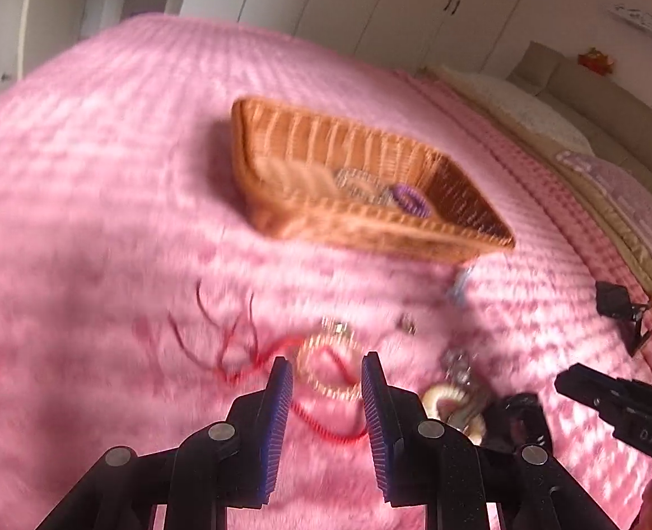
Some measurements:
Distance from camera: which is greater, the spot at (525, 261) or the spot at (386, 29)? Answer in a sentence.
The more distant is the spot at (386, 29).
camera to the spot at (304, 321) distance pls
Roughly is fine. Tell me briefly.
Estimated at 0.23 m.
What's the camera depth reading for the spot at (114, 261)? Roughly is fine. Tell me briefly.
Maybe 0.20 m.
